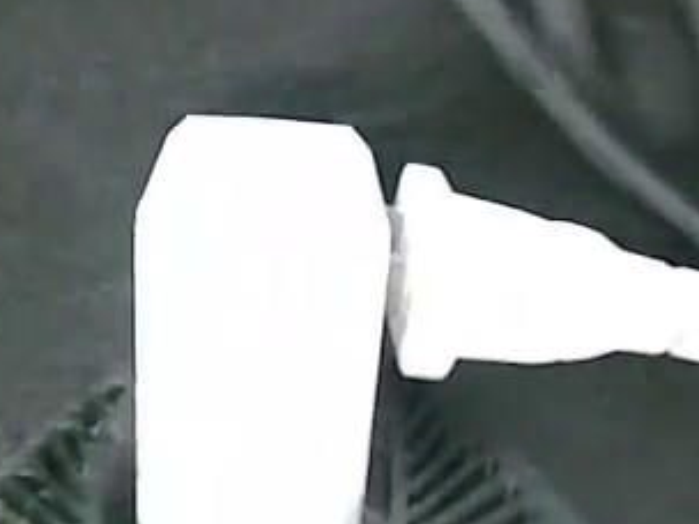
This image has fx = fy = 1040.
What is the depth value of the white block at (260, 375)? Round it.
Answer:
about 0.09 metres
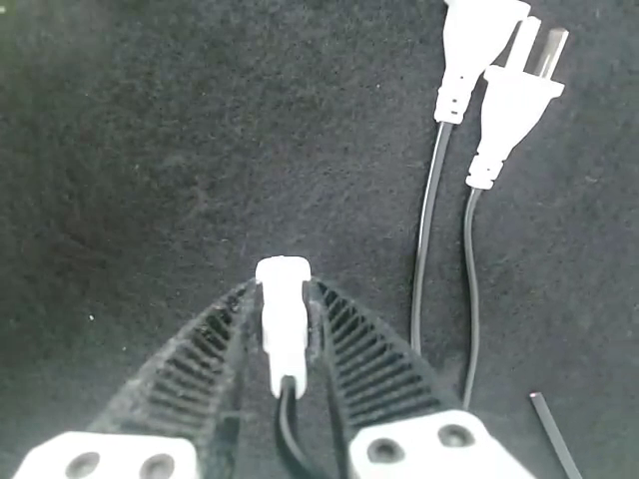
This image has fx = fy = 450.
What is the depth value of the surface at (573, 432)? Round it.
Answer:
about 0.19 metres
